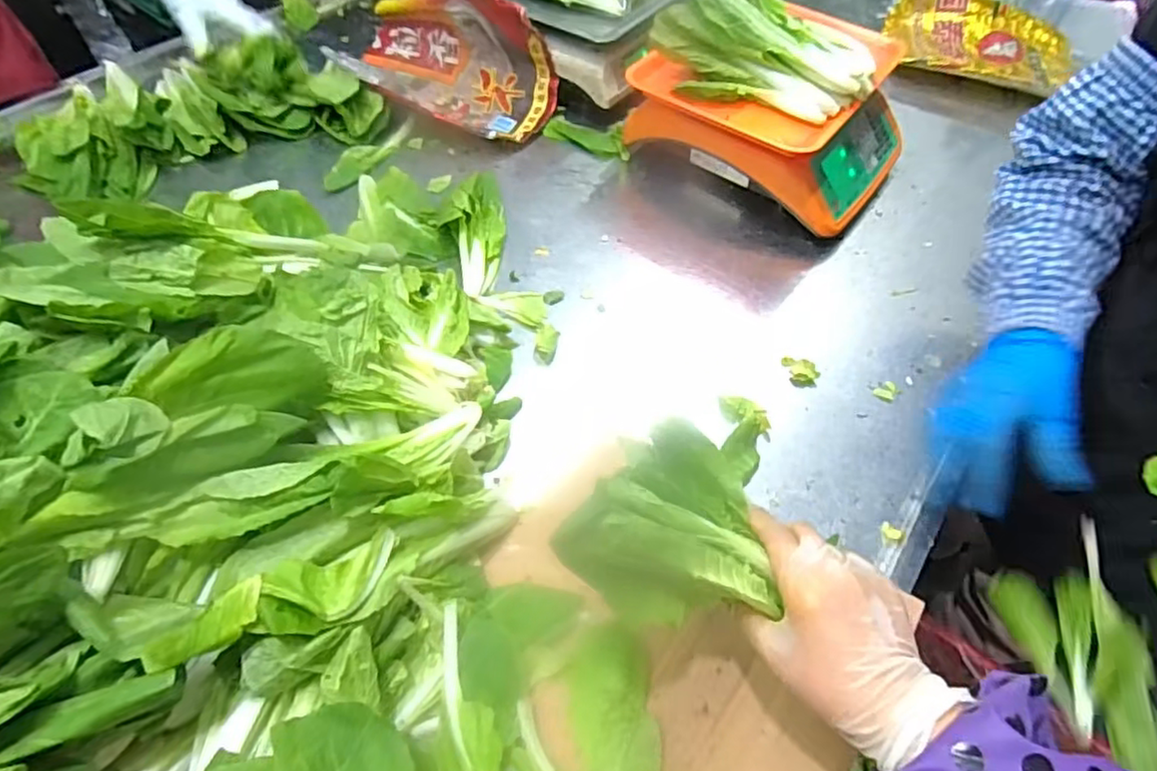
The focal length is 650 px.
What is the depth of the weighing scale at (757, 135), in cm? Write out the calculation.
Edges: (641, 56), (889, 176)
Real span ≈ 34.0 cm
Span in the image = √((889 - 641)² + (176 - 56)²) = 276 px
Depth = focal length × real span / span in the image = 650 × 34.0 / 276 = 80.1 cm
